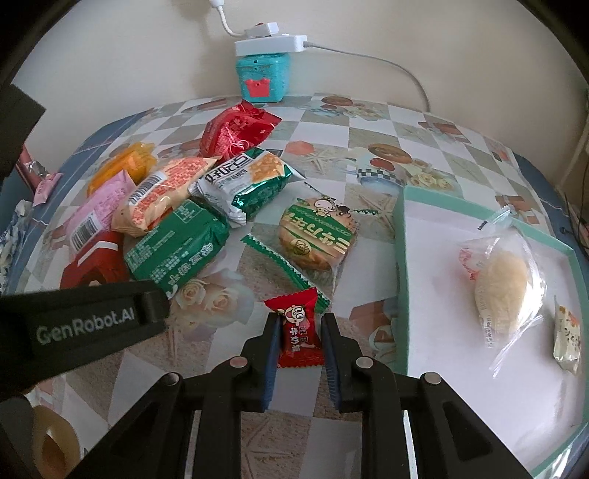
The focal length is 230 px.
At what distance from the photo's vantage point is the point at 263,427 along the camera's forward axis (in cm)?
9.6

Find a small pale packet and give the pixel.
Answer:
(567,343)

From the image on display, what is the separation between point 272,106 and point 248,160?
8.32 inches

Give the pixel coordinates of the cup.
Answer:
(48, 442)

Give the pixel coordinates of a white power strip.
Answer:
(272, 42)

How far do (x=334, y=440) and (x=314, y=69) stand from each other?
1.584 ft

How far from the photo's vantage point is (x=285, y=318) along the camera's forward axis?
11.2 centimetres

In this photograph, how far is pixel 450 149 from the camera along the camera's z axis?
0.243m

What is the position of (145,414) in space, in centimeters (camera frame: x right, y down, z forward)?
(-4.6, 4.7, 4.4)

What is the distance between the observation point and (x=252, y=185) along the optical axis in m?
0.152

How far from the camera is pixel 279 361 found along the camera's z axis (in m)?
0.113

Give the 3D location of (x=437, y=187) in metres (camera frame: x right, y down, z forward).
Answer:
(0.144, -0.074, 0.194)

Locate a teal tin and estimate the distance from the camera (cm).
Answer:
(263, 77), 26.8 cm

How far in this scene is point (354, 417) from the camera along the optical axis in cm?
9.9

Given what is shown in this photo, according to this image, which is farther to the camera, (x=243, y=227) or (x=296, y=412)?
(x=243, y=227)

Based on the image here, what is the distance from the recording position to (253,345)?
0.087m

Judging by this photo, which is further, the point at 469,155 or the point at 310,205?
the point at 469,155

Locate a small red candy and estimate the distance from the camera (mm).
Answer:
[299, 334], 109 mm

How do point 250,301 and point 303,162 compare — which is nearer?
point 250,301

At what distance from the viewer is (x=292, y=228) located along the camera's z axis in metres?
0.137

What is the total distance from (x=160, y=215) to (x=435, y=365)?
0.218m

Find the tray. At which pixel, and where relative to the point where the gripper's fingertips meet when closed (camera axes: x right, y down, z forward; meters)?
[402, 280], offset (0.058, -0.025, -0.009)

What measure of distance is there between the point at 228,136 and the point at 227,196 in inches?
3.08
